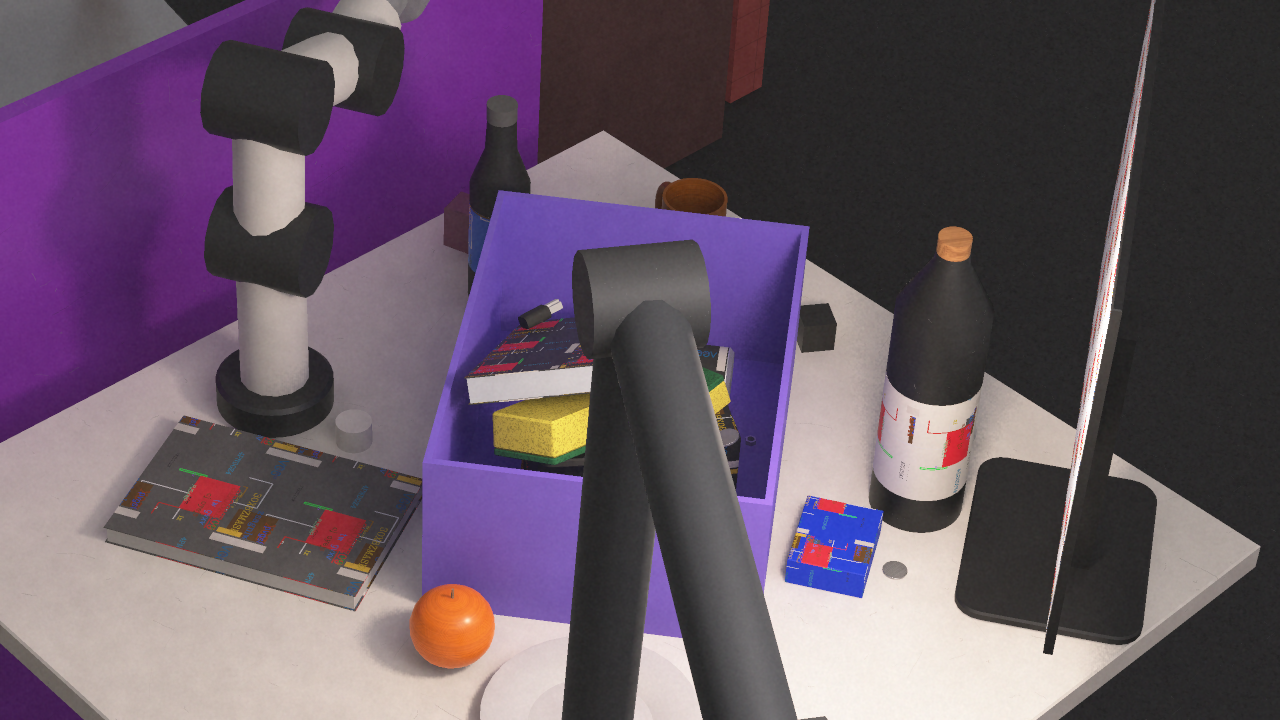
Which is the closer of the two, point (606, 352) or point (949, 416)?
point (606, 352)

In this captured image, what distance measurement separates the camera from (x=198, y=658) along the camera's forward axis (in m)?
2.49

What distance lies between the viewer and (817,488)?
2.70 metres

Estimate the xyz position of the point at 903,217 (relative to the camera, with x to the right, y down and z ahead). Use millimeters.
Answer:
(405, -219, 4411)

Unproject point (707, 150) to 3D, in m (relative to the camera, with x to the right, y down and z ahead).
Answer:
(0.106, -0.330, 4.521)

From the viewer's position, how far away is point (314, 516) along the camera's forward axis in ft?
8.56

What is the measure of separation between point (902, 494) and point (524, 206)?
18.09 inches

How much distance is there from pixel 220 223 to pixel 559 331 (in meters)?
0.33

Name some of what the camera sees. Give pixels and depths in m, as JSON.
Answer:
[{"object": "sponge", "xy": [542, 429], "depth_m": 2.482}, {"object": "monitor", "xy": [1037, 491], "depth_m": 2.700}]

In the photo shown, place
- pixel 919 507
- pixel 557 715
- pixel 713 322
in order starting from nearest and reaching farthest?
pixel 557 715, pixel 919 507, pixel 713 322

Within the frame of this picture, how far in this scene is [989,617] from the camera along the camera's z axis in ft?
8.43

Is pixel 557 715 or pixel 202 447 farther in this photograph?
pixel 202 447

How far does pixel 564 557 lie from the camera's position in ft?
8.19

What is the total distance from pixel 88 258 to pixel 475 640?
639 mm

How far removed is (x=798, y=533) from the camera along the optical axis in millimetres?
2610

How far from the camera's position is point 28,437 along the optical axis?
270.0 cm

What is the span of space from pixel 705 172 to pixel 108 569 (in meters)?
2.05

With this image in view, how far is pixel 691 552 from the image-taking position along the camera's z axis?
5.636ft
